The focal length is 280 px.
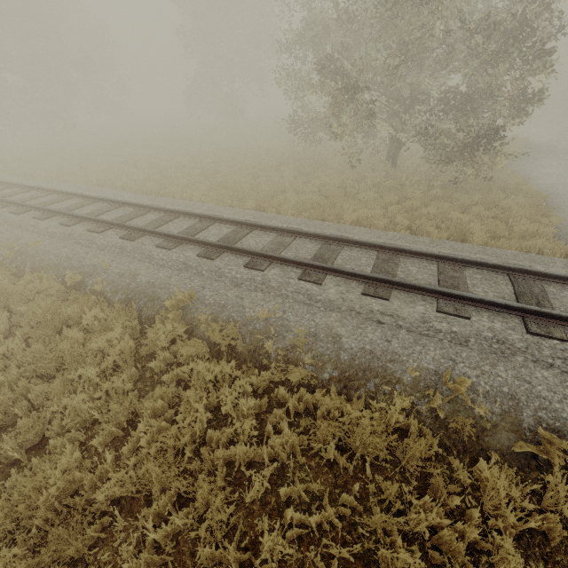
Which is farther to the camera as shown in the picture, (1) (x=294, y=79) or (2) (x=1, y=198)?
(1) (x=294, y=79)

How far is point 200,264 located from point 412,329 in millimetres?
4921

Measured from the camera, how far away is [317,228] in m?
8.95

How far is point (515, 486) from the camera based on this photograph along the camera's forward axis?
3.27 m

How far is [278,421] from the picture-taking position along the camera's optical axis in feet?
14.1

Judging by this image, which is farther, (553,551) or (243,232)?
(243,232)

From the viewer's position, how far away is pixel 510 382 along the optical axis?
4.21 metres

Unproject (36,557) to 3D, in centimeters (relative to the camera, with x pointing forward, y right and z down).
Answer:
(289, -252, 279)

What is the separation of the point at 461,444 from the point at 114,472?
4759 millimetres

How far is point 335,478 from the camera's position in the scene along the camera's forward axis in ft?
12.2

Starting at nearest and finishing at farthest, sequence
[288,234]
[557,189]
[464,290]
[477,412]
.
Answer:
[477,412], [464,290], [288,234], [557,189]

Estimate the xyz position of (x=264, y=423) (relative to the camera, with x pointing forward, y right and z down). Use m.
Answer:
(4.30, -0.30, 2.12)

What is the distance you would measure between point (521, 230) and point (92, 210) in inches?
559

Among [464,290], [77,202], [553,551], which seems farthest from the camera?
[77,202]

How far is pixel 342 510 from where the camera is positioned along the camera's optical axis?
332 cm

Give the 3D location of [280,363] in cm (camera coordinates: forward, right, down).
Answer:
(501, -7, 140)

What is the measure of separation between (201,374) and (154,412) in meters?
0.85

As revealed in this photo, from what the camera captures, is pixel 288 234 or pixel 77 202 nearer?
pixel 288 234

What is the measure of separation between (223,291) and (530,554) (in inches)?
229

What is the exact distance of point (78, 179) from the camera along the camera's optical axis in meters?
14.9

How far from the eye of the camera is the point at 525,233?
8844 millimetres

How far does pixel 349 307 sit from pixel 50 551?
505 cm

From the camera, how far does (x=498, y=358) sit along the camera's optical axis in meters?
4.58
